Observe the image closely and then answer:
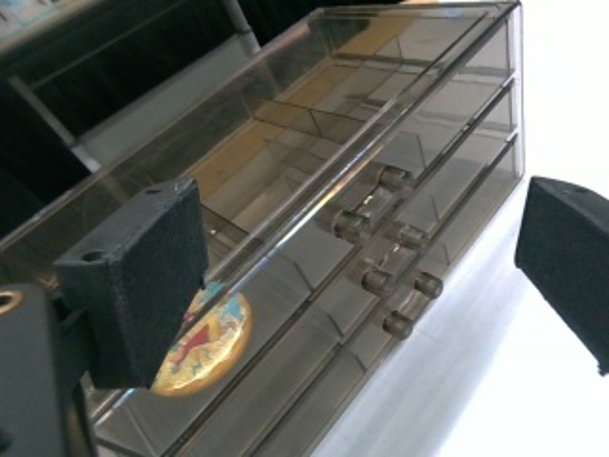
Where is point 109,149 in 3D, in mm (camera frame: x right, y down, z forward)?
(-684, -279, 1509)

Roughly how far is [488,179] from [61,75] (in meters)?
1.51

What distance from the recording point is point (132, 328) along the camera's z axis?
74 millimetres

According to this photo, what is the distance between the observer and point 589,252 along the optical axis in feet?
0.25

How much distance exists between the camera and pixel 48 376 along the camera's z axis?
55 millimetres

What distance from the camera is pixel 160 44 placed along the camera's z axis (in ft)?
5.11

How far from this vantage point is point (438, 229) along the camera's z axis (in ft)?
0.63

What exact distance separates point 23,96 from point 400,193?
1473 mm

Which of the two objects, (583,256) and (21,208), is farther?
(21,208)

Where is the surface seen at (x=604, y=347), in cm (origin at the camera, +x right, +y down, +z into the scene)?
(5.7, 2.3, 7.4)

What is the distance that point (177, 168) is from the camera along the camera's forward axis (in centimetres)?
23.4

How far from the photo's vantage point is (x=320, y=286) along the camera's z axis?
6.04 inches

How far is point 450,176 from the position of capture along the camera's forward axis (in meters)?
0.19

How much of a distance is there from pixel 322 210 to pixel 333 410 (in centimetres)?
9.9

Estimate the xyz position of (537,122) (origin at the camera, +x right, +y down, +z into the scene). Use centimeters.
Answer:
(15.9, -7.2, 26.7)

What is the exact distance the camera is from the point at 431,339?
0.20 metres

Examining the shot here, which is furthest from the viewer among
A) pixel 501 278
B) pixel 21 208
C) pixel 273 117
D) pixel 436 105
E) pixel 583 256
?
pixel 21 208

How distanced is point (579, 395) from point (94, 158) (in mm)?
1581

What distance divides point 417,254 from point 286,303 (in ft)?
0.24

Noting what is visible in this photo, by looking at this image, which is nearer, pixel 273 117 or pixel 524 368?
pixel 524 368

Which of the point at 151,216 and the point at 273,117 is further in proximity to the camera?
the point at 273,117

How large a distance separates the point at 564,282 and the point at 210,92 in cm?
21.0

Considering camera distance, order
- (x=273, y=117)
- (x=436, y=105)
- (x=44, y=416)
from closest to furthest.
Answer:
(x=44, y=416)
(x=436, y=105)
(x=273, y=117)
